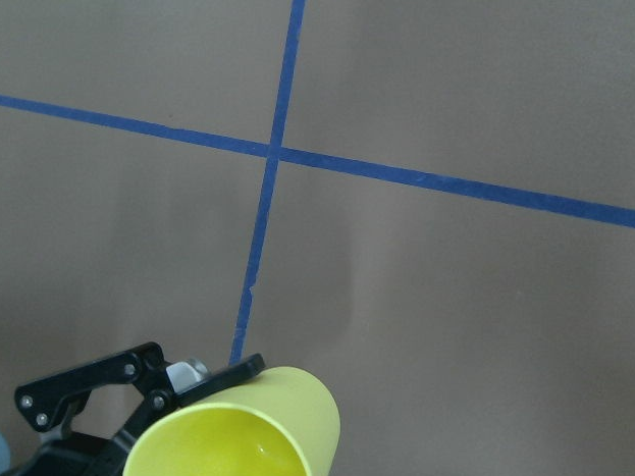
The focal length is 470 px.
**i need the depth for the surface at (260, 81)
Report lengths in mm.**
roughly 345 millimetres

**Tell me how far into the scene the surface at (526, 406) sits, measured from the camera. Report lengths in mm.**
roughly 286 millimetres

**Depth to the surface at (335, 381), please. Report lengths in mm.**
roughly 333 millimetres

**From the camera's point of view, is the surface at (232, 191) more than 200 millimetres away? Answer yes or no.**
yes

**Please compute the straight-line distance between the surface at (504, 8) and the surface at (144, 281). Report lengths in mm.**
roughly 332 millimetres

**how far is the surface at (526, 406) from the surface at (335, 381) in real life
Report lengths in mm.**
roughly 124 millimetres

**What distance separates the surface at (144, 281) from the camera in mm?**
roughly 396 millimetres

**Find the depth of the surface at (504, 8). Report lengths in mm.**
roughly 280 millimetres

